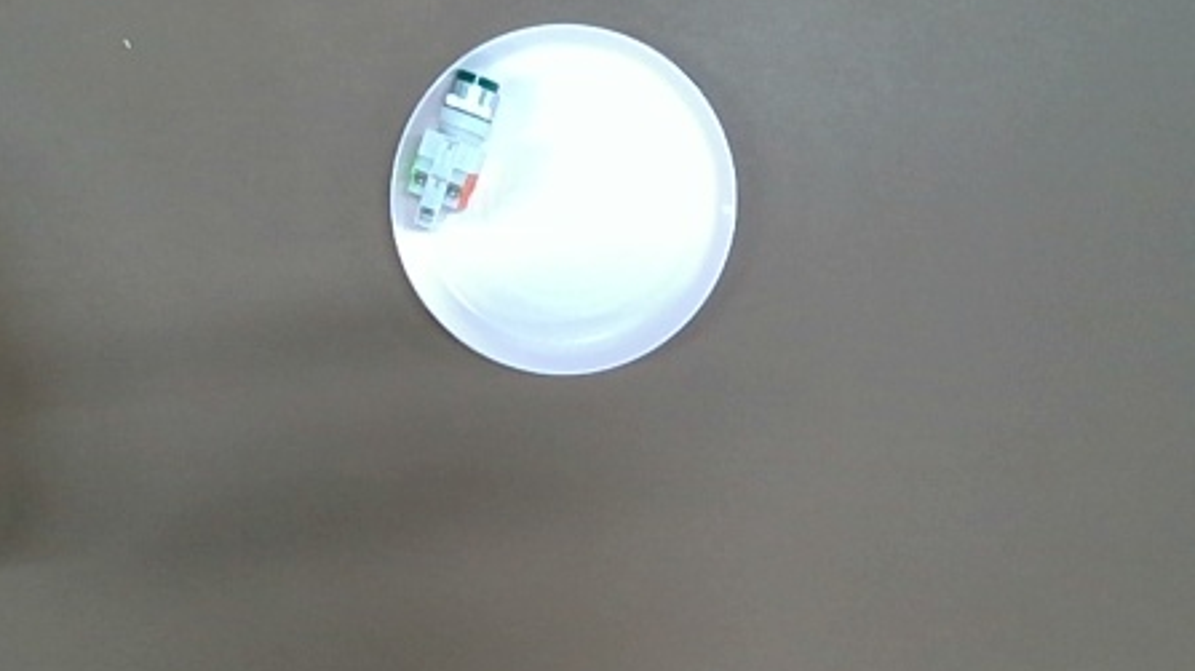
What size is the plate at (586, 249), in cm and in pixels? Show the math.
Physical span ≈ 18.4 cm
Edges: (564, 25), (564, 372)
Apparent span = 372 - 25 = 347 px
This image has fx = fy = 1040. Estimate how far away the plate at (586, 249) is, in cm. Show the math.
Depth = focal length * physical span / apparent span = 1040 * 18.4 / 347 = 55.1 cm
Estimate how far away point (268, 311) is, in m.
0.585
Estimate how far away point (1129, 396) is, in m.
0.579
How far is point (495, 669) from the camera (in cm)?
62.5
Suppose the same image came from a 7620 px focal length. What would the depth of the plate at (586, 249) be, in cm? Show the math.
Depth = focal length * physical span / apparent span = 7620 * 18.4 / 347 = 404.1 cm
